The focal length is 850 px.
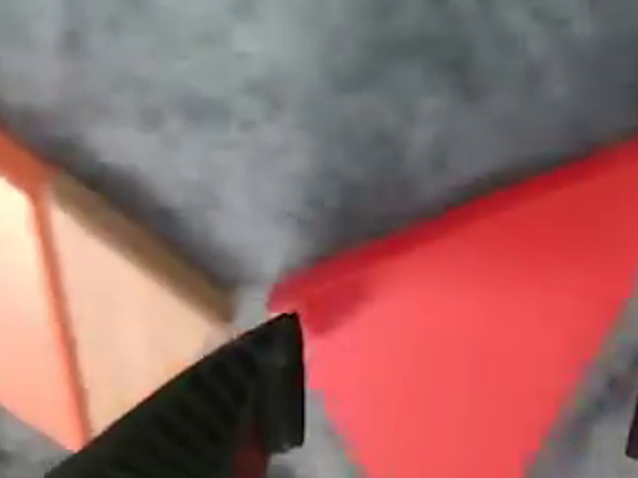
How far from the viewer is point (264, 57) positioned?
0.394 feet

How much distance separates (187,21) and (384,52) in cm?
2.8

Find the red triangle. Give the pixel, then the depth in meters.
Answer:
(507, 302), 0.129 meters

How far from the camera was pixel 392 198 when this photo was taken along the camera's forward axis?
128 millimetres

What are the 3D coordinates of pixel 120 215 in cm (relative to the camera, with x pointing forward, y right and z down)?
(13.2, -3.0, -0.4)

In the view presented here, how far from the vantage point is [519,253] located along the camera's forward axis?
12.4cm

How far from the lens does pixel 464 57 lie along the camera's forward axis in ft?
0.38

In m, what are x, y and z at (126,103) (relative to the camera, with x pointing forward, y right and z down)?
(0.125, -0.028, -0.020)

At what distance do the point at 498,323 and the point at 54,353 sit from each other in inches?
2.72

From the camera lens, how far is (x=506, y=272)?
126 mm

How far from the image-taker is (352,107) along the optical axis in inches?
4.81

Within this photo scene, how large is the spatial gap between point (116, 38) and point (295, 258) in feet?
0.14

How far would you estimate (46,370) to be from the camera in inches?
5.46

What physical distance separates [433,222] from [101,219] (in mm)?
49

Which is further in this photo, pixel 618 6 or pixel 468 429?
pixel 468 429

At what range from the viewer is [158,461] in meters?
0.10

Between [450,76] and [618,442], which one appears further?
[618,442]
